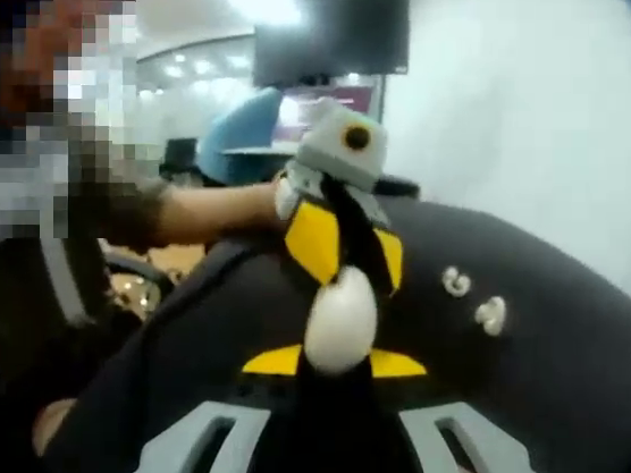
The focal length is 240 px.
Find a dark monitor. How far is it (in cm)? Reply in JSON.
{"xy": [335, 34], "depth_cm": 56.9}
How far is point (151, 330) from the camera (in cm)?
11.3
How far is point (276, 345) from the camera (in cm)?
12.7
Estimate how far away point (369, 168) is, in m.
0.204
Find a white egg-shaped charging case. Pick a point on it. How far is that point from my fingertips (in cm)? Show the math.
Where the fingertips would meet: at (356, 338), depth ~ 12.8 cm
White egg-shaped charging case: at (341, 320), depth ~ 9.3 cm
Ahead = object depth - fingertip depth = 9.3 - 12.8 = -3.5 cm
Right of the fingertips ~ -0.9 cm
Down from the fingertips ~ -2.3 cm
Straight-line distance = sqrt(ahead**2 + right**2 + down**2) = sqrt((-3.5)**2 + (-0.9)**2 + (-2.3)**2) = 4.3 cm
